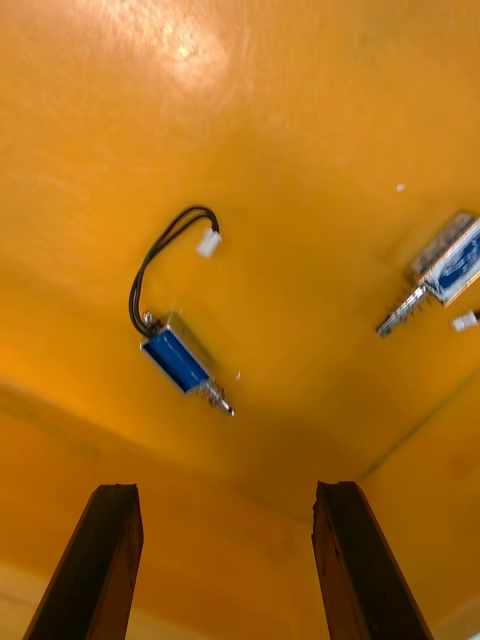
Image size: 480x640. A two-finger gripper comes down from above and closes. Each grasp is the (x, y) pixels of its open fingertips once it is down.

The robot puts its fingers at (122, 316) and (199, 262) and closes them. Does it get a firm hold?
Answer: No

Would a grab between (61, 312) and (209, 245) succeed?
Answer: No

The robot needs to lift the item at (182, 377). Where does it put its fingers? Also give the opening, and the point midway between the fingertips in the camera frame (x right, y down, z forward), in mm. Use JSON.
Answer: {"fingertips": [[143, 376], [215, 328]], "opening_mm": 38, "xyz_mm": [-22, 18, 162]}

